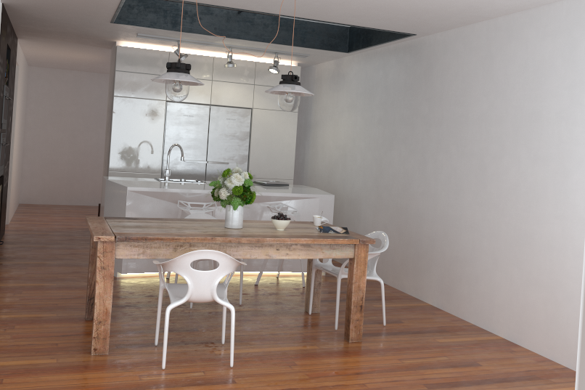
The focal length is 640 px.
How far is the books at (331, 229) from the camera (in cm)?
485.6
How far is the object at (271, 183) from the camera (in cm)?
726.7
